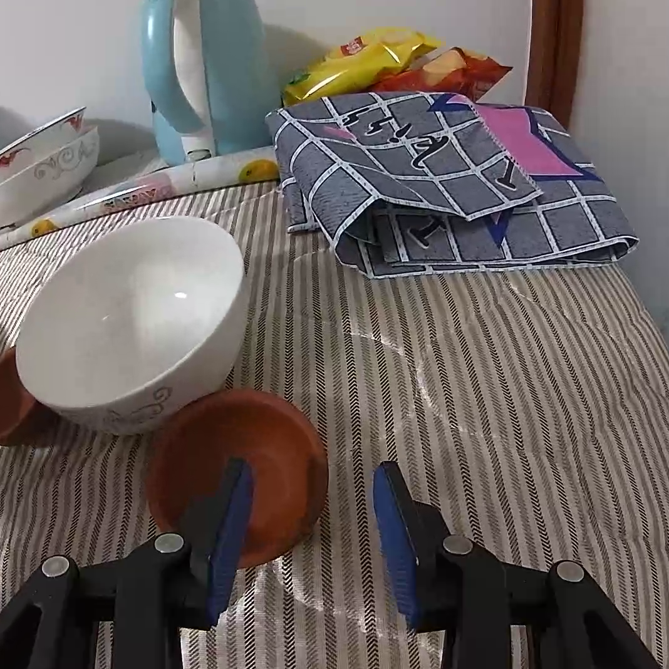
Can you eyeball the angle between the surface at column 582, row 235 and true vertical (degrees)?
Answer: 58
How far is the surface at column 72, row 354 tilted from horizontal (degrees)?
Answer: 61
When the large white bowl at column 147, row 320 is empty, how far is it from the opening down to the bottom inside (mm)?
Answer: 47
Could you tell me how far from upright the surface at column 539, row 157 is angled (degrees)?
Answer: 65
